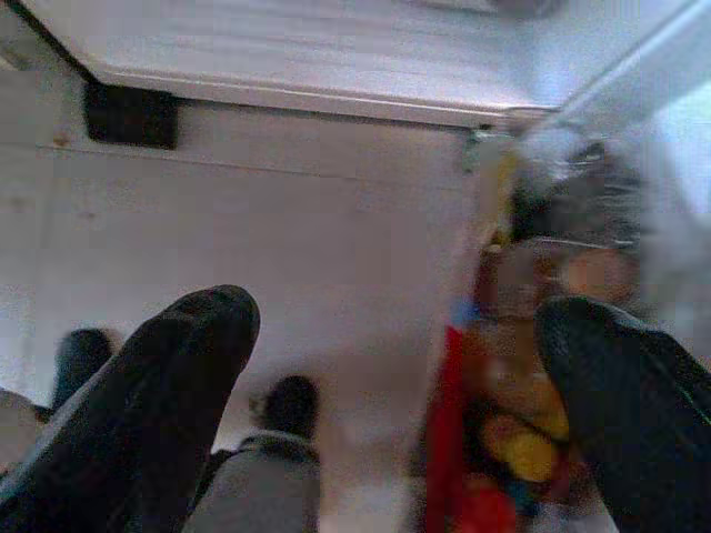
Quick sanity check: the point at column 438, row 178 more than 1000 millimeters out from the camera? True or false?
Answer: False.
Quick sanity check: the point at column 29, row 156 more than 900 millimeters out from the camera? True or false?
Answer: False.
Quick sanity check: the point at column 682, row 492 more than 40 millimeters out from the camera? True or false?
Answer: True.
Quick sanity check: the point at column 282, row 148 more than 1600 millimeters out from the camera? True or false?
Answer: False.
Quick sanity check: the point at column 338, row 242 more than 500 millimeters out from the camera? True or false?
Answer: True.
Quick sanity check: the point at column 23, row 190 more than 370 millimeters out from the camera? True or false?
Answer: True.
